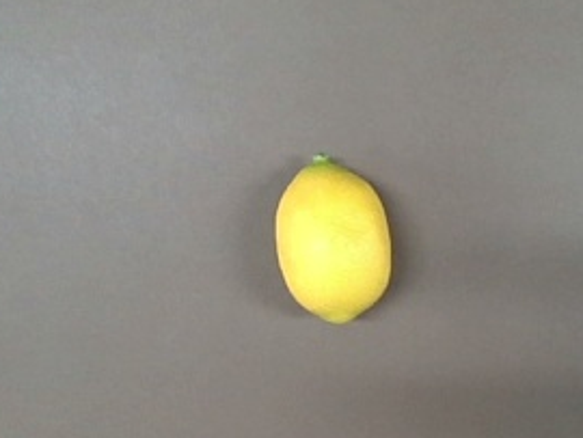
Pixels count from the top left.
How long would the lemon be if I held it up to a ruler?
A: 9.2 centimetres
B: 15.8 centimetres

A

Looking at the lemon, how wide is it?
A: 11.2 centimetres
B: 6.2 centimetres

B

